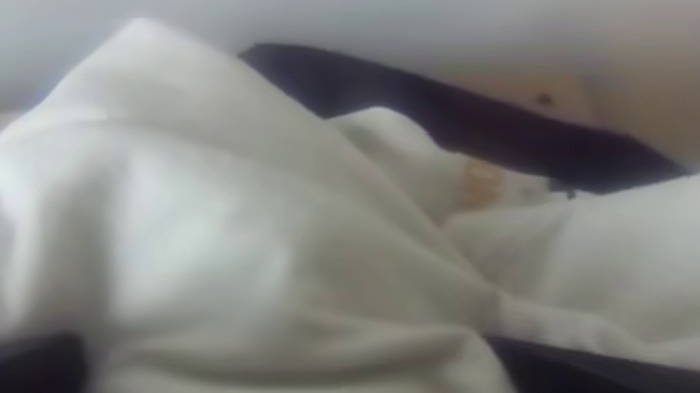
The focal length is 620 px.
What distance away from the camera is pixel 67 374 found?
0.087m

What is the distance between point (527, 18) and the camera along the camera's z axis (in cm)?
42.2

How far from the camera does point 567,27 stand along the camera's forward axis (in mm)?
432

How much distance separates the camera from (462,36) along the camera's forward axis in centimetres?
43.2

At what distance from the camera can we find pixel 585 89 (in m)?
0.477

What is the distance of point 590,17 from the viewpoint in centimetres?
42.5

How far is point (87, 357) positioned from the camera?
93 mm

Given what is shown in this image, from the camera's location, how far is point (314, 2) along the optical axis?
39.8 cm

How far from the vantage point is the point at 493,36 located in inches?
17.09
